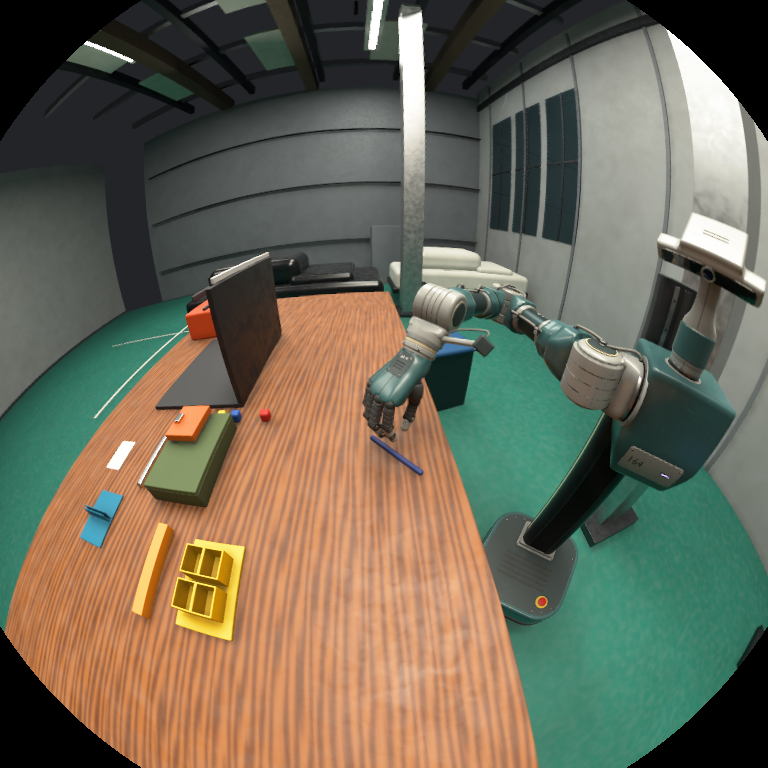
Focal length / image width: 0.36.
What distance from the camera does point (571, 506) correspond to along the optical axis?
0.608 metres

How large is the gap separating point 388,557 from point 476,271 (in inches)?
157.85

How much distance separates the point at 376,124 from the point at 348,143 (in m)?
0.757

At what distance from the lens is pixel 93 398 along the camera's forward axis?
1896mm

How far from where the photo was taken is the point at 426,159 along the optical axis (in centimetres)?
447.0

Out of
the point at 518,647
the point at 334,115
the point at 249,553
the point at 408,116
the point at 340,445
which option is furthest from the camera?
the point at 334,115

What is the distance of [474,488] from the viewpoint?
1311mm

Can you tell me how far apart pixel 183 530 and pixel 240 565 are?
145 mm

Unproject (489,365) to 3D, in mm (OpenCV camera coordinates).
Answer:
(964, -169, 2372)

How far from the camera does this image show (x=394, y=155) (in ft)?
14.410

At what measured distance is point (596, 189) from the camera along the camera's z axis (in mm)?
1928

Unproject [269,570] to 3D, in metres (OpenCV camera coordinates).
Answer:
(-0.171, 0.279, 0.319)

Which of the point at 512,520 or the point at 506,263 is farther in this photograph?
the point at 506,263

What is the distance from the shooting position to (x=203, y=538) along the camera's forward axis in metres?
0.343

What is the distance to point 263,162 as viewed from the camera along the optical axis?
4134 mm

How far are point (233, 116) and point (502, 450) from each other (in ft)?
25.329

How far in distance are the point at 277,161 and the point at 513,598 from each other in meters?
7.060

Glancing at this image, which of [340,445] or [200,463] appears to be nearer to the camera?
[200,463]

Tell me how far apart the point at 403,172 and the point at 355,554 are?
11.085 ft

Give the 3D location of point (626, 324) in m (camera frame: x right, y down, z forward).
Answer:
(2.571, -0.631, 2.049)

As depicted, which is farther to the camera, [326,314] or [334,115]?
[334,115]

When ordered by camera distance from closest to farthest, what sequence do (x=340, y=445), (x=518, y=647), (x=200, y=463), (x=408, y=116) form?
(x=200, y=463) < (x=340, y=445) < (x=518, y=647) < (x=408, y=116)

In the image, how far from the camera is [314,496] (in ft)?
1.446
